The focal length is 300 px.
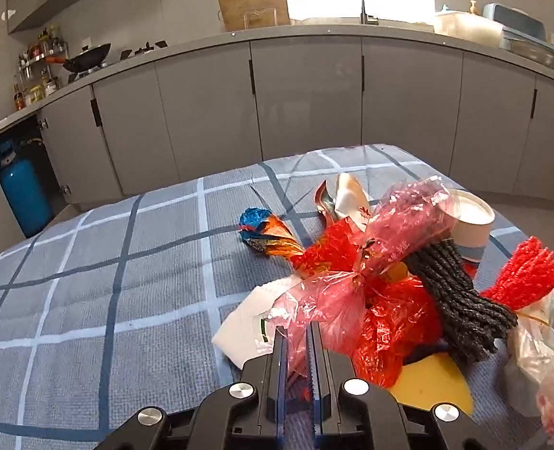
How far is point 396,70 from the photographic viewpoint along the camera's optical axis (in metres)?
0.977

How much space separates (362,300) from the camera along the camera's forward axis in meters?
0.147

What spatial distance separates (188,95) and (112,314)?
1.133 m

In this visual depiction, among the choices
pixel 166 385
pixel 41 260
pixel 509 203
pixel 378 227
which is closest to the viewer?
pixel 378 227

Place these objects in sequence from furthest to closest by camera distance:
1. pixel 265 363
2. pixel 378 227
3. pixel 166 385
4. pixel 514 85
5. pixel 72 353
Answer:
pixel 514 85
pixel 72 353
pixel 166 385
pixel 378 227
pixel 265 363

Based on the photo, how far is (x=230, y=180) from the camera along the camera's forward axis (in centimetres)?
43.1

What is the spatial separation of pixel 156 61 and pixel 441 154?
1300 millimetres

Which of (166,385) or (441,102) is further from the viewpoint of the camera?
(441,102)

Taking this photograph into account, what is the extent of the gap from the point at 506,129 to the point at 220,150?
1310mm

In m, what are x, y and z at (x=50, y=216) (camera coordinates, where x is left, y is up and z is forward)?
(1.417, 0.099, 1.458)

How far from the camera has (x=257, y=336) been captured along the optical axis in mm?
177

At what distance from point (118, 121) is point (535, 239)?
1537 millimetres

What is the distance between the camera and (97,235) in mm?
363

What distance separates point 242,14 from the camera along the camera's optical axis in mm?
1261

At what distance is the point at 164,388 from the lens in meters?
0.180

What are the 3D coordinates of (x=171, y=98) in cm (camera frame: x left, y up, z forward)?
(46.3, 56.3, 116.3)

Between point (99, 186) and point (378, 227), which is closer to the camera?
point (378, 227)

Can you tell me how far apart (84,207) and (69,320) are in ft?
5.467

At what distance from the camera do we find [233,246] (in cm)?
30.4

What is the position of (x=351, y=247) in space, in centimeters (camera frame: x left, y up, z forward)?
(-5.3, -1.5, 20.4)

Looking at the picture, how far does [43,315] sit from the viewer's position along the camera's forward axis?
24.6 cm

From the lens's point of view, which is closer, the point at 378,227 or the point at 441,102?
the point at 378,227

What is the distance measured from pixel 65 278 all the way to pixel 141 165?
1.205 meters
